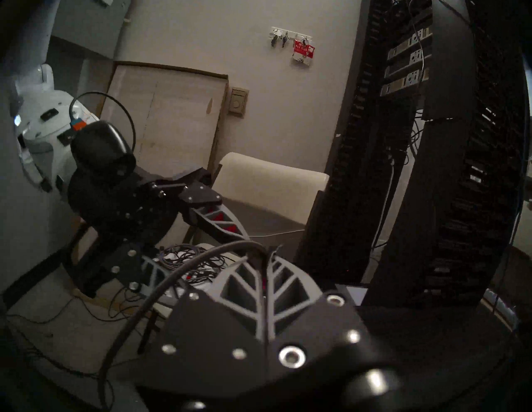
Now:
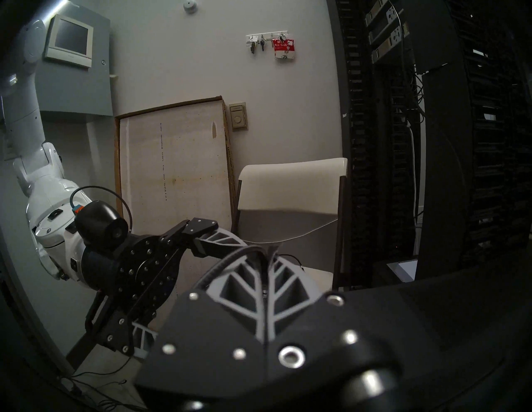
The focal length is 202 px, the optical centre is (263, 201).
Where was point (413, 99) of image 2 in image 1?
[407, 141]
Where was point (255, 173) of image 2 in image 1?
[238, 162]
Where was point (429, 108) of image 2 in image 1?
[421, 154]
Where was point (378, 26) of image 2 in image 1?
[398, 63]
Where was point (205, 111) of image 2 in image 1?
[206, 85]
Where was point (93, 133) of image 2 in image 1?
[86, 71]
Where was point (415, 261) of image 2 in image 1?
[364, 288]
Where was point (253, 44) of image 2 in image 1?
[275, 37]
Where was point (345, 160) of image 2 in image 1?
[327, 176]
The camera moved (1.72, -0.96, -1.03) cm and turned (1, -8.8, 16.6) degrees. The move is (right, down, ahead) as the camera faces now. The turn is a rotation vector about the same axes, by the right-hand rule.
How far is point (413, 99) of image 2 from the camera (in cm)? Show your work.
In image 1: (407, 141)
Lens distortion: too large to triangulate
Depth ≈ 86.4 cm
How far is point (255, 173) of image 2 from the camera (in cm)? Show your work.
In image 1: (238, 162)
Lens distortion: small
With the camera's turn undone = (238, 162) rotated by (-1, 8.8, -16.6) degrees = (259, 170)
Disparity in x = 259 − 255 = 4 px, too small to triangulate
Depth ≈ 91.7 cm
